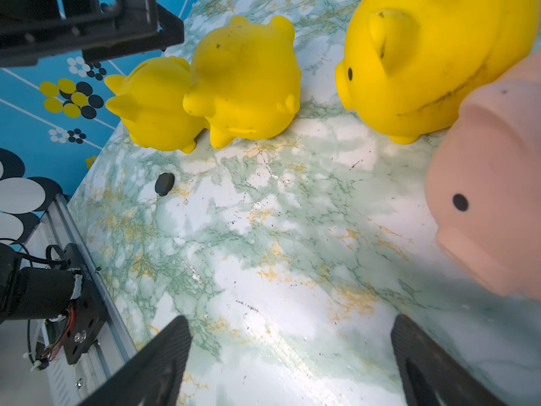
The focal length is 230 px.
the pink piggy bank ahead of fingertips along the tool axis (mm) = 17
jaw alignment to the pink piggy bank (mm; use signs: + is right and down) = (84, -57)
